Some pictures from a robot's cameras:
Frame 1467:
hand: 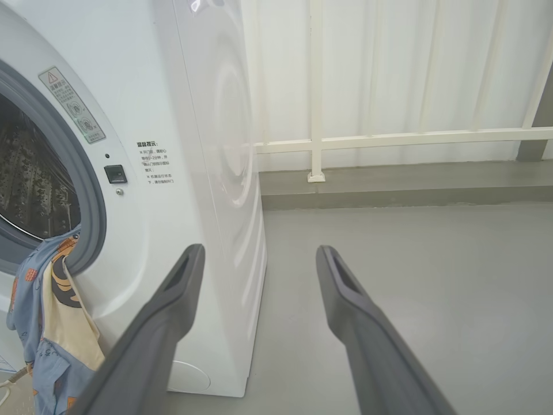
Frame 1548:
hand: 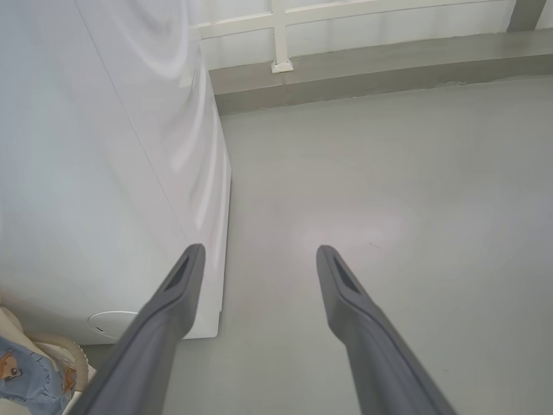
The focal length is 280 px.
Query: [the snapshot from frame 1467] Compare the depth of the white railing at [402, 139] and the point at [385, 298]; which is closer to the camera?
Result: The point at [385, 298].
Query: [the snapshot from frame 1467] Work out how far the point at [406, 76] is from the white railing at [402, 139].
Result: 232 millimetres.
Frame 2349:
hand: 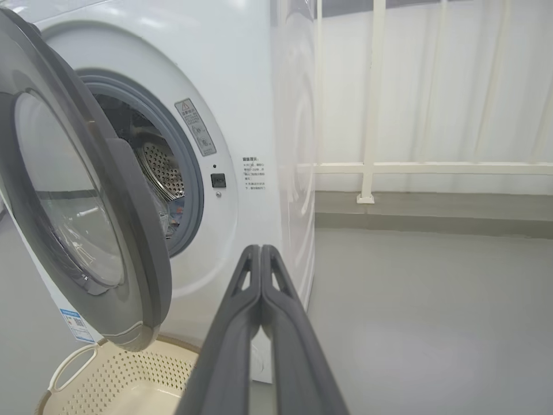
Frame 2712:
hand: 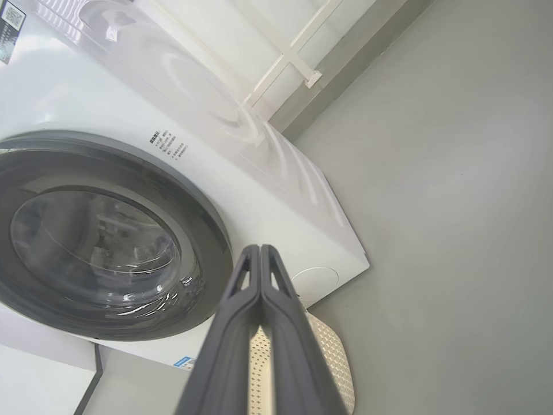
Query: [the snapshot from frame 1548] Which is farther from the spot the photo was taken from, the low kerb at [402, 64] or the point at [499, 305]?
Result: The low kerb at [402, 64].
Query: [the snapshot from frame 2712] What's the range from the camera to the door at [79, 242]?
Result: 486 millimetres.
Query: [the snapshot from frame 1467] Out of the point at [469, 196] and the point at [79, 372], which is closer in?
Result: The point at [79, 372].
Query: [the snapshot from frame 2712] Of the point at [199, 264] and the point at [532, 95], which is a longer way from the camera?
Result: The point at [532, 95].
